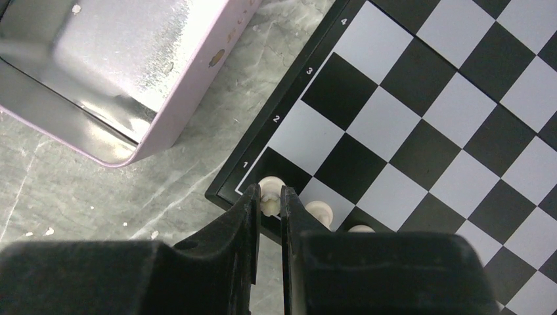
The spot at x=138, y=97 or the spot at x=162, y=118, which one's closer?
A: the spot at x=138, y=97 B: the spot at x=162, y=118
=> B
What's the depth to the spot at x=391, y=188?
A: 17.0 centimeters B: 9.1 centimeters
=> A
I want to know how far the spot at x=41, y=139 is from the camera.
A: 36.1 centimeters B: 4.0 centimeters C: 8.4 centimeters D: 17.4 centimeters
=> D
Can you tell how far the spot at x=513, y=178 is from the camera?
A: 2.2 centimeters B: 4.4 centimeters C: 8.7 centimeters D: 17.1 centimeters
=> D
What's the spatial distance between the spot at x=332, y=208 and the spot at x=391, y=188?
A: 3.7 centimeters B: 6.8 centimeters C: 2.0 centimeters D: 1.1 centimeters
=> A
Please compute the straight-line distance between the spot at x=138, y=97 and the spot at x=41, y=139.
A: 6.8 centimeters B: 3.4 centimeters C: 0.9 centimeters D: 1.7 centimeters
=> A
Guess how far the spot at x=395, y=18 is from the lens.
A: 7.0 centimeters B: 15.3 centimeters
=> B
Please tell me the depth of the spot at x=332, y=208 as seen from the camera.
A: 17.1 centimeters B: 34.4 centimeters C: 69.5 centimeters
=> A
